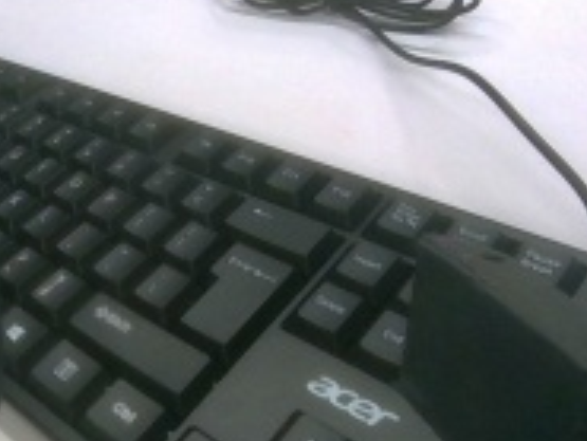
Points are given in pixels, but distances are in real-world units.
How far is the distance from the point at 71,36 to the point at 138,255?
22.2cm

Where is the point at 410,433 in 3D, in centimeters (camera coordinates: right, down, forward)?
(2.6, 5.0, 17.0)

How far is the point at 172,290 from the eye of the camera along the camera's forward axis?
20.3 cm

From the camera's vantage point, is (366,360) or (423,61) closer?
(366,360)

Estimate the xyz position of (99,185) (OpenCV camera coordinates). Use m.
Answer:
(-0.070, -0.013, 0.244)

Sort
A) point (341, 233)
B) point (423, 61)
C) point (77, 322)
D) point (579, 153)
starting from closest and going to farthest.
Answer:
point (77, 322)
point (341, 233)
point (579, 153)
point (423, 61)

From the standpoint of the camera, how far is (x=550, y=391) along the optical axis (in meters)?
0.070

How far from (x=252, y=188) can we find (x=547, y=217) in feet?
0.311

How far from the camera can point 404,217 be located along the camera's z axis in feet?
0.711

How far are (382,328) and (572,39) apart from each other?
195mm

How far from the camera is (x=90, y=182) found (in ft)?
0.805

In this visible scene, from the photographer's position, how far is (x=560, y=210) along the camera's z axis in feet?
0.810

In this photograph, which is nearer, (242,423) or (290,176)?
(242,423)

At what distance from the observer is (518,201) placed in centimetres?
25.2

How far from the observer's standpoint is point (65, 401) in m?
0.178

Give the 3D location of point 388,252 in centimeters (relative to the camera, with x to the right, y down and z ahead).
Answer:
(2.6, 0.9, 20.9)

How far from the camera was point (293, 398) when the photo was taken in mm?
178

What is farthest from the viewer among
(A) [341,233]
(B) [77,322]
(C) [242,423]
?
(A) [341,233]

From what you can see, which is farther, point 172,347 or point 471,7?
point 471,7

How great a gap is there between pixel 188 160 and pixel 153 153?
17 mm

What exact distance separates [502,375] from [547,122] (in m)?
0.224

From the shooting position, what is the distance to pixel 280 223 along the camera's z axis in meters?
0.221

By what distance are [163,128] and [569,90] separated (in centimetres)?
15.8
